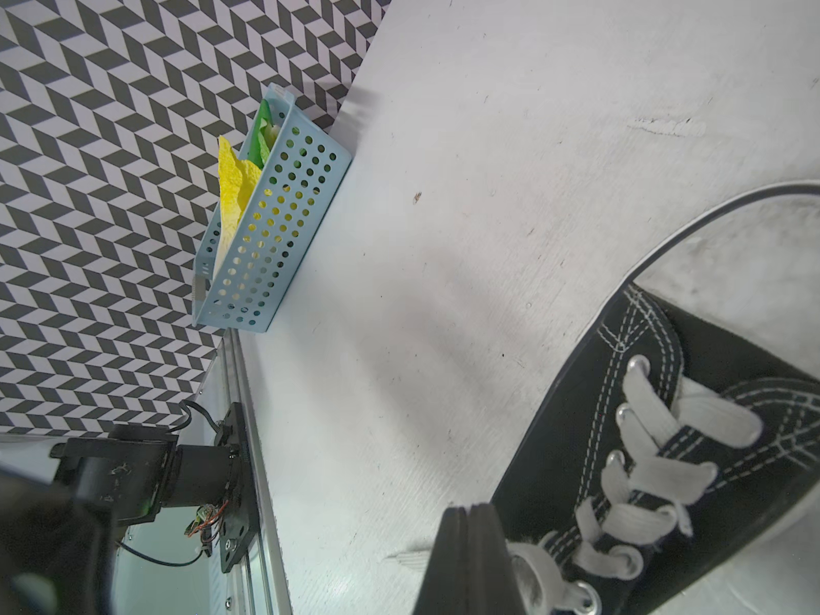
If this image were displayed mirrored, would the pale blue perforated basket near (x=239, y=293) show up on the left or right half?
right

Suppose the pale blue perforated basket near (x=239, y=293) moved straight down the image without any sideways drift. Would it end up in the right half of the frame?
no

